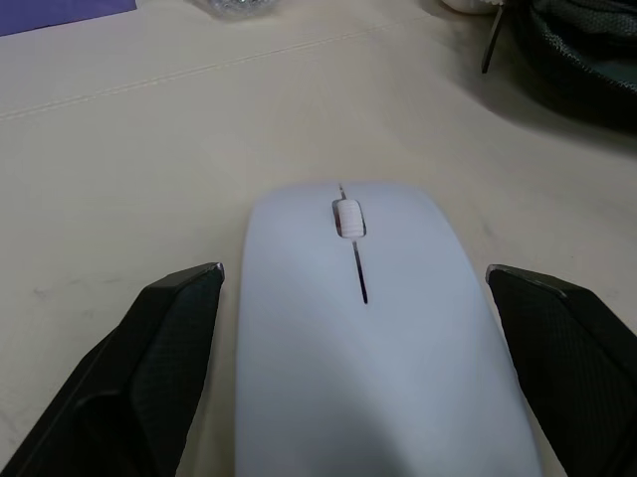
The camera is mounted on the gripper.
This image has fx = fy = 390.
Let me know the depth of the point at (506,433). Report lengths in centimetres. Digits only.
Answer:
6.7
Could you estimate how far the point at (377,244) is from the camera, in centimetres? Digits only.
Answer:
9.5
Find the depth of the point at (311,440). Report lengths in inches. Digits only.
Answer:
2.6
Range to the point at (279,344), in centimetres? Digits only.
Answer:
7.7
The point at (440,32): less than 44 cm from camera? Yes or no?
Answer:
yes
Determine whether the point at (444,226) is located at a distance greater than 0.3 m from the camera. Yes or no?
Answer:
no
